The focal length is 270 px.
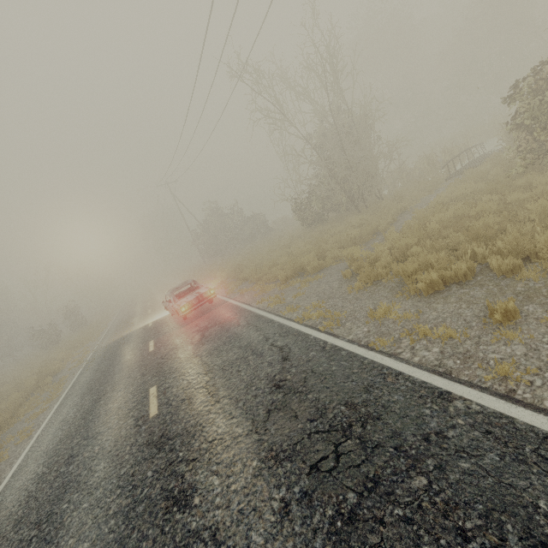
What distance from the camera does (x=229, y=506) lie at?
120 inches

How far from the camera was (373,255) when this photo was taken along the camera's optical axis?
880 cm

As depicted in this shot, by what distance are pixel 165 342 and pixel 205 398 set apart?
564 centimetres

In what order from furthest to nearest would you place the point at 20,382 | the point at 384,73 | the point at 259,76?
the point at 384,73
the point at 20,382
the point at 259,76

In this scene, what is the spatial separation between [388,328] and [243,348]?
3455mm

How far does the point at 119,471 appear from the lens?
452 centimetres

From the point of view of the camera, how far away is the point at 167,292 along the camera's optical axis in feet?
42.1

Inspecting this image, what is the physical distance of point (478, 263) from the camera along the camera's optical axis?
6.07 metres

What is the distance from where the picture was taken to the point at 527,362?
3324 mm

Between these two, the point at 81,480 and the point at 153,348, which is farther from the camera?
the point at 153,348

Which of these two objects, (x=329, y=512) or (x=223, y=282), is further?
(x=223, y=282)

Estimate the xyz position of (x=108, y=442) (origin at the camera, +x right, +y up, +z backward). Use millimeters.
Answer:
(-3364, -3416, -5562)

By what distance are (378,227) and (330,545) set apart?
41.2 ft

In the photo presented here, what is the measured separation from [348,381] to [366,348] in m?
0.88

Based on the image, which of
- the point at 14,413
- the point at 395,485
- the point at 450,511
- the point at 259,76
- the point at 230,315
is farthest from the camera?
the point at 259,76

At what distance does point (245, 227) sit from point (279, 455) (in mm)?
31286

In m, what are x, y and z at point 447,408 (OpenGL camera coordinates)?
(1.93, -1.50, -3.05)

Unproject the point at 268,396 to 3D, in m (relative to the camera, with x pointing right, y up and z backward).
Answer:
(-0.09, -2.06, -4.59)

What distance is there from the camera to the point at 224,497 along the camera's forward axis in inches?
125

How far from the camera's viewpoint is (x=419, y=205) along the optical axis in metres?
14.1

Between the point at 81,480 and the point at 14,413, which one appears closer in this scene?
the point at 81,480

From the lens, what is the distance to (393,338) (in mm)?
4797
